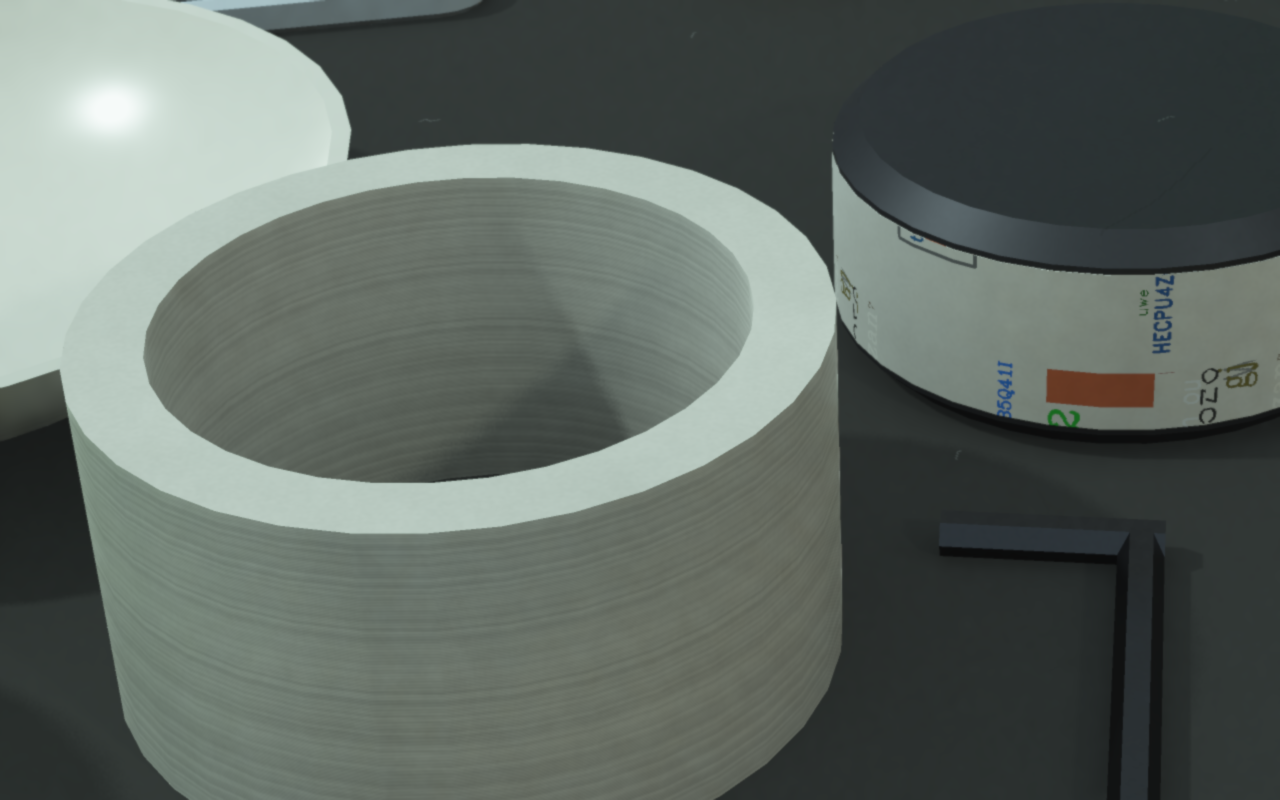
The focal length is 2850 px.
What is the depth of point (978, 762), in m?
0.351
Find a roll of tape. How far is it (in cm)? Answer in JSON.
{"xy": [472, 591], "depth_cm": 31.9}
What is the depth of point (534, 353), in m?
0.401
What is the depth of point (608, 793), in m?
0.338
